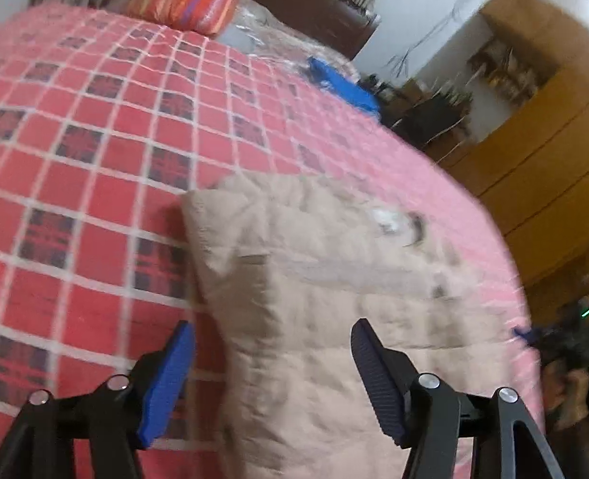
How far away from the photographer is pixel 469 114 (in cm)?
222.0

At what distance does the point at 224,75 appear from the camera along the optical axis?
36.8 centimetres

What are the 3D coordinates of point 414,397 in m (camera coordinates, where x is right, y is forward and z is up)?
(0.036, 0.072, -0.046)

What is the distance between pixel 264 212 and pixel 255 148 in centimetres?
11.4

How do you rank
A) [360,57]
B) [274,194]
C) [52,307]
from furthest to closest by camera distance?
1. [360,57]
2. [274,194]
3. [52,307]

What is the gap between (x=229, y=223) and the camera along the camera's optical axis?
204mm

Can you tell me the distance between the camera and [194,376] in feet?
0.53

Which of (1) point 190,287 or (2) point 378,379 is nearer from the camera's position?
(2) point 378,379

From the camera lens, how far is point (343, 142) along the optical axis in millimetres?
445

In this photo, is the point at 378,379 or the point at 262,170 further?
the point at 262,170

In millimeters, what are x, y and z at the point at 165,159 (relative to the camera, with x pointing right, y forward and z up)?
(-112, 233, 71)

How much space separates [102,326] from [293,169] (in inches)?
9.90

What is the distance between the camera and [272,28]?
5.013 feet

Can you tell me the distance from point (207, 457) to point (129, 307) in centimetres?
10.7

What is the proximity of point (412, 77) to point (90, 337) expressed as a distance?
2.96 m

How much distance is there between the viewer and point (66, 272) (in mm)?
143

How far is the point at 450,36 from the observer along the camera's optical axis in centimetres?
191.4

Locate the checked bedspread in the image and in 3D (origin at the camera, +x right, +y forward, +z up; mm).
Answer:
(34, 170), at (-196, 151, 55)
